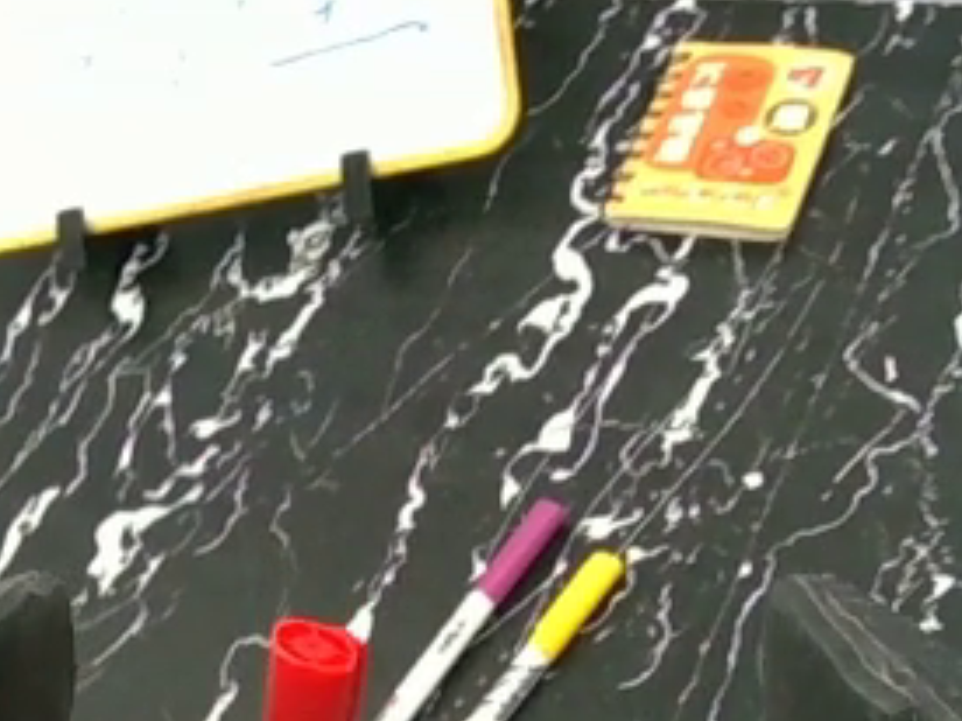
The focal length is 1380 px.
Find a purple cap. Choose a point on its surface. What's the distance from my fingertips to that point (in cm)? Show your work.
Where the fingertips would meet: pixel (413, 602), depth ≈ 14.9 cm
Purple cap: pixel (543, 519), depth ≈ 48.8 cm
Ahead = object depth − fingertip depth = 48.8 − 14.9 = 33.9 cm
Right of the fingertips ≈ 2.8 cm
Down from the fingertips ≈ 0.9 cm
Straight-line distance = √(ahead² + right² + down²) = √(33.9² + 2.8² + 0.9²) = 34.0 cm
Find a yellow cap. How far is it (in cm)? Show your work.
Pixel: (599, 575)
Opposite edges: (539, 649), (616, 554)
Size in pixels = √((616 − 539)² + (649 − 554)²) = 122 px
Physical size ≈ 4.2 cm
Depth = focal length × physical size / size in pixels = 1380 × 4.2 / 122 = 47.5 cm
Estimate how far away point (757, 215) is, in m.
0.542
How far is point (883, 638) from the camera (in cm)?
11.8
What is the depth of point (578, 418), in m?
0.523
